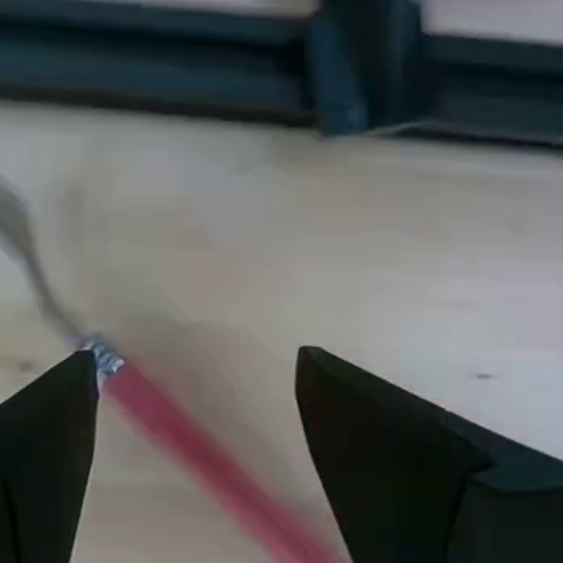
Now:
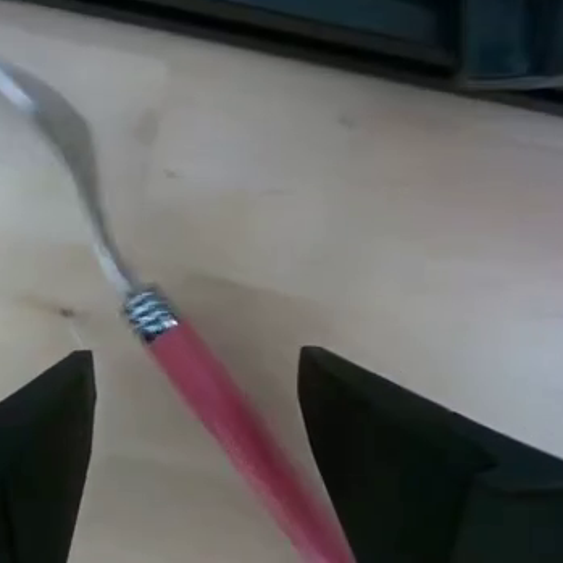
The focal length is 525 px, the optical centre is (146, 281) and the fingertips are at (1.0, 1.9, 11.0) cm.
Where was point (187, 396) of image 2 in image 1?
[145, 424]
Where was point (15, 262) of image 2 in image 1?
out of view
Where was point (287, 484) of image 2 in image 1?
[247, 494]
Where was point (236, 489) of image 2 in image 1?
[202, 503]
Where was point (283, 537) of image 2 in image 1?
[253, 541]
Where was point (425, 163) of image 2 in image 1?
[317, 196]
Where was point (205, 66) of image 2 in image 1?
[115, 134]
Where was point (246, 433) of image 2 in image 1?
[202, 452]
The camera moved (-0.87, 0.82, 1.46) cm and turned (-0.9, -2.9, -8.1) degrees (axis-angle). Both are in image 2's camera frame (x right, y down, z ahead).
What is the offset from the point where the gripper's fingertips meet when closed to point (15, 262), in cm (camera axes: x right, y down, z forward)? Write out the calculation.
Same point in image 1: out of view, so can't triangulate
Depth: about 12.0 cm
Right of the camera = (x - centre x) * depth / focal length = (15 - 146) * 12.0 / 525 = -3.0 cm
Down from the camera = (y - centre y) * depth / focal length = (262 - 281) * 12.0 / 525 = -0.4 cm
From the fingertips = (right, down, depth) - fingertips = (-3.0, -0.4, 12.0) - (1.0, 1.9, 11.0) = (-4.0, -2.3, 1.0) cm
Between the fingers? no
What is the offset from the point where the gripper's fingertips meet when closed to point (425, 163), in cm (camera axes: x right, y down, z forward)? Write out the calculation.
Same point in image 1: (317, 196)
Lens distortion: small
Corrected for the turn = (317, 196) rotated by (0.9, 2.9, 8.1) degrees = (358, 213)
Parallax in x = 358 - 425 = -67 px
Pixels from centre = 358 - 146 = 212 px
Depth = (focal length * move right - pixels from centre * move ahead) / parallax = (525 * (-0.87) - 212 * 1.46) / (-67) = (-456.75 - 309.52) / (-67) = -766.27 / (-67) = 11.4 cm
Right of the camera = (x - centre x) * depth / focal length = (425 - 146) * 11.4 / 525 = 6.1 cm
Down from the camera = (y - centre y) * depth / focal length = (163 - 281) * 11.4 / 525 = -2.6 cm
From the fingertips = (right, down, depth) - fingertips = (6.1, -2.6, 11.4) - (1.0, 1.9, 11.0) = (5.1, -4.5, 0.4) cm
Between the fingers? no
